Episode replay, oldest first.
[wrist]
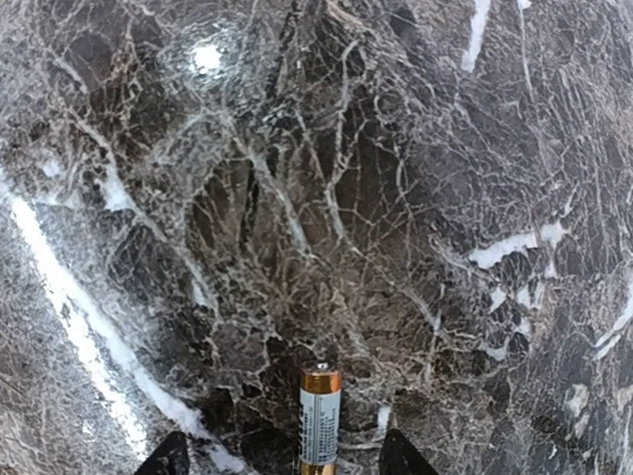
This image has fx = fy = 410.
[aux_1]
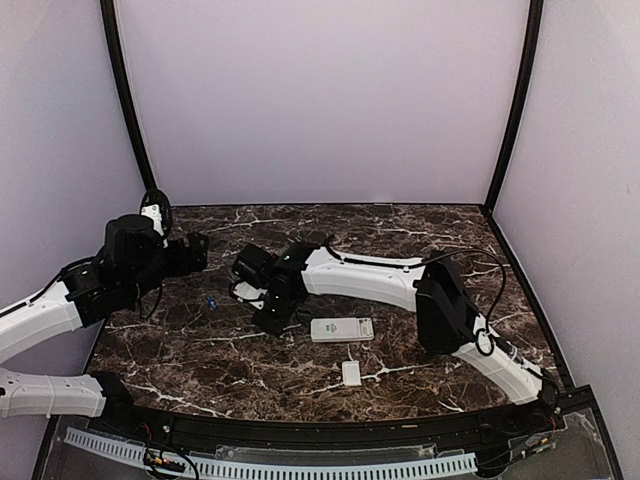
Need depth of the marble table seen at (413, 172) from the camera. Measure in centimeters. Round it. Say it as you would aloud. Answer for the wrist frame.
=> Eleven centimetres.
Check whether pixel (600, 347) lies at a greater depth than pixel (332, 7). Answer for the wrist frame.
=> Yes.
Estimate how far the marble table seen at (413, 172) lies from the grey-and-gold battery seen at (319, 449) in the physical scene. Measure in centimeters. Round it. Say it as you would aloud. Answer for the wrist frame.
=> Eight centimetres.
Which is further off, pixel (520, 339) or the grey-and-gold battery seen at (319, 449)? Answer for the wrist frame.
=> Pixel (520, 339).
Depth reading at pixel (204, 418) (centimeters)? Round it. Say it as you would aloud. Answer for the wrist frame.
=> Ten centimetres.
